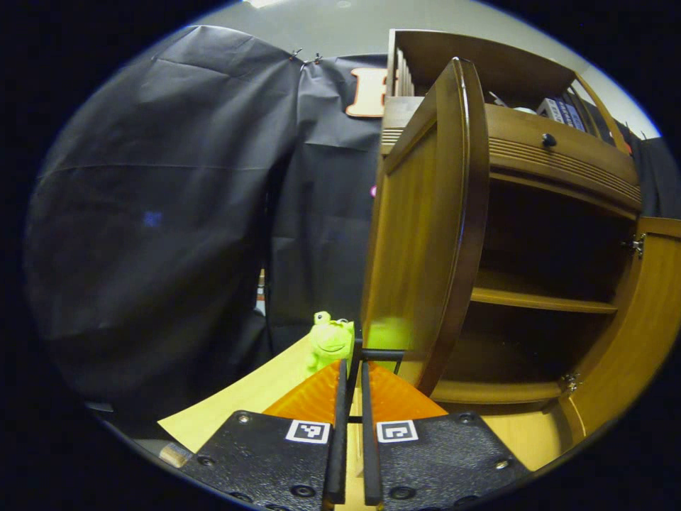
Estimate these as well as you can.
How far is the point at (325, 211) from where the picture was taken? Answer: 69.2 cm
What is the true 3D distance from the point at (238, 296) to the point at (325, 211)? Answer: 39.9 cm
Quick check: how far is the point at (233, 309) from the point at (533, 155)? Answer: 81.5 cm
